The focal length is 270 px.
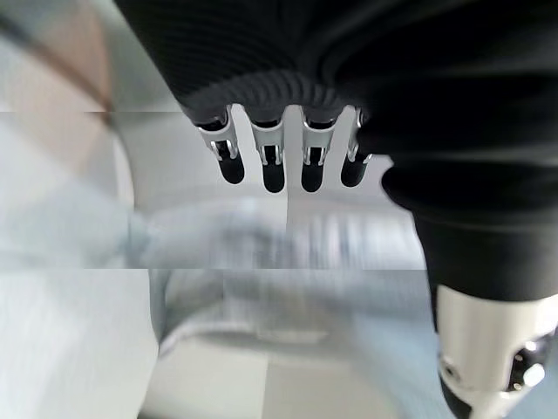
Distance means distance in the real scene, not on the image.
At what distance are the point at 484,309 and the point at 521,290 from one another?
1.1 centimetres

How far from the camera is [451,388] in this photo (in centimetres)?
9.3

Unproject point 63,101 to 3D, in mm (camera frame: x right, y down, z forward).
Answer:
(-133, -74, 163)

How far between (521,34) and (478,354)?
81mm

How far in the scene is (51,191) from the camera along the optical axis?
0.543ft

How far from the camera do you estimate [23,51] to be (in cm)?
14.1

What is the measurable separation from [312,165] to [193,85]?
11.3 cm

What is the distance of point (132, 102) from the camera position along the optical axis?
0.192 m

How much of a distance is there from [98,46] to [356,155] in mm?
171

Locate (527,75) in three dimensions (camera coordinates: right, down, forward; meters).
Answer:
(0.039, -0.024, 0.044)

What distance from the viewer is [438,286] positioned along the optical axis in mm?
83

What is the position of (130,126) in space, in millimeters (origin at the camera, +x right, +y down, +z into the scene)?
(-112, -72, 198)

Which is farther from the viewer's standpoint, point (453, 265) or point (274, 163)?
point (274, 163)

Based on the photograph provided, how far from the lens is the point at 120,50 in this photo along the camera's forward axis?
0.173m

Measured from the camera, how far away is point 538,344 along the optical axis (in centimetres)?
7.1

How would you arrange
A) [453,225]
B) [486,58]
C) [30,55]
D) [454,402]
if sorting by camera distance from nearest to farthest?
[486,58]
[453,225]
[454,402]
[30,55]

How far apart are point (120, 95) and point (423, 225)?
0.207 m

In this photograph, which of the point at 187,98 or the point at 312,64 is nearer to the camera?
the point at 312,64

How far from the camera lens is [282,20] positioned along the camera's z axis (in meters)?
0.051

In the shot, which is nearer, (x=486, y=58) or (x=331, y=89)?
(x=486, y=58)

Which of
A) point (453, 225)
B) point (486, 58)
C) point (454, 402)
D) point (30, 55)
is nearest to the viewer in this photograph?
point (486, 58)

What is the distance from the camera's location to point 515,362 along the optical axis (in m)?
0.075
